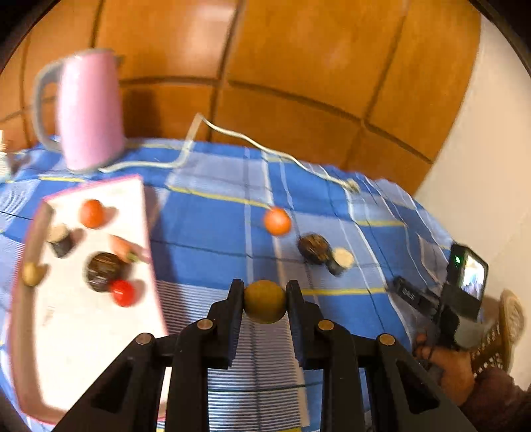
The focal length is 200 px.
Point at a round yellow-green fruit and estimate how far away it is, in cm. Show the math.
Pixel: (265, 302)
Edges: (265, 279), (265, 324)
Apparent size = 324 − 279 = 45 px
True size ≈ 2.6 cm
Depth = focal length × true size ÷ apparent size = 200 × 2.6 ÷ 45 = 11.6 cm
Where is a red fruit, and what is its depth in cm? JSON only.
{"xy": [122, 292], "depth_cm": 14.5}
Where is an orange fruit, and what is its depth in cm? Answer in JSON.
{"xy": [92, 213], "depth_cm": 18.5}
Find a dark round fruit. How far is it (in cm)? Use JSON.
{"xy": [103, 270], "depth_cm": 14.9}
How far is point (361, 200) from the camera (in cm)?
39.6
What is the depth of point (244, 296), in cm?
11.1
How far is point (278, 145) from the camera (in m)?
0.494
